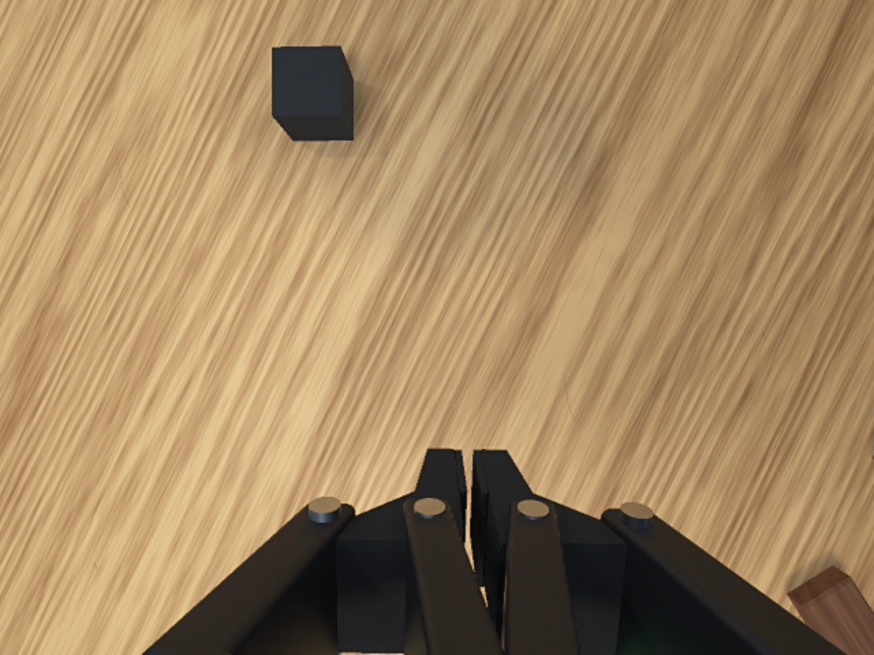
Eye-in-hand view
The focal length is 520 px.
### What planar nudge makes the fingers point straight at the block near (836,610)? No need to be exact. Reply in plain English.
6 in right and 3 in down.

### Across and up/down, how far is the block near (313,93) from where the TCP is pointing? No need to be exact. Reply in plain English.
2 in left and 4 in up should do it.

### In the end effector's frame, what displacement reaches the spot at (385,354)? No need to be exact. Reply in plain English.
Roughly 1 in left, 0 in up and 4 in forward.

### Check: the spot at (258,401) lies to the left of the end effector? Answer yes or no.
yes

